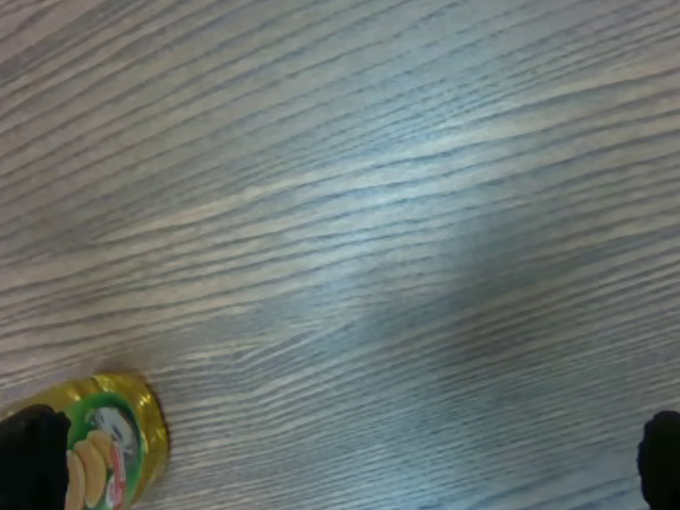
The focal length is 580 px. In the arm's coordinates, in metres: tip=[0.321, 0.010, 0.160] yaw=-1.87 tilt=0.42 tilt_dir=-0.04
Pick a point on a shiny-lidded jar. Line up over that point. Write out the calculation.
Shiny-lidded jar: at (107, 401)
Where the gripper would land: (410, 296)
Gap right in the image ≈ -0.134 m
Gap up in the image ≈ -0.048 m
Image right, in the arm's axes = (cos(yaw), sin(yaw)) = (cos(-1.87), sin(-1.87)) = (-0.295, -0.956)
Image up, in the arm's axes = (-sin(yaw), cos(yaw)) = (0.956, -0.295)
Move = gap right × image right + gap up × image up = -0.134 × (-0.295, -0.956) + (-0.048) × (0.956, -0.295) = (-0.006, 0.142) m
Target = tip + move = (0.321, 0.010) + (-0.006, 0.142) = (0.315, 0.152) m
Length of the move = √((-0.006)² + 0.142²) = 0.142 m
Lined up to begin with (within 0.02 m)? 0.142 ≥ 0.02, so no
